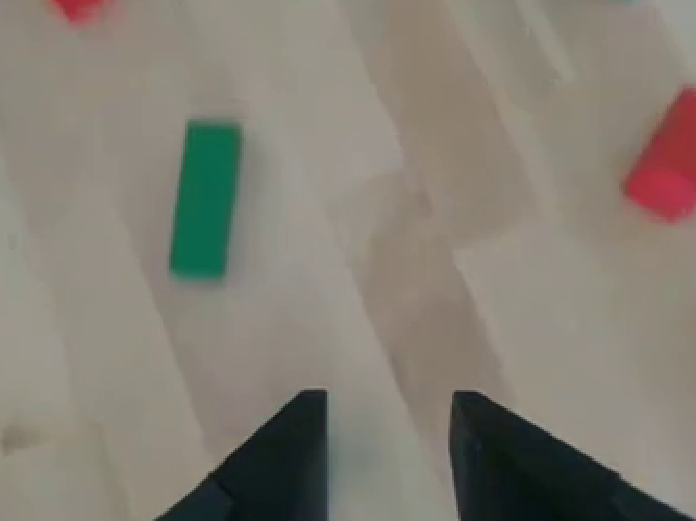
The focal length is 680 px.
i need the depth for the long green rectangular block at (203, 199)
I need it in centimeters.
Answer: 32.4 cm.
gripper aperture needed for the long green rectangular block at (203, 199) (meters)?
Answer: 0.028 m.
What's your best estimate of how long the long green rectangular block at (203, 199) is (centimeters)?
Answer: 8.0 cm.
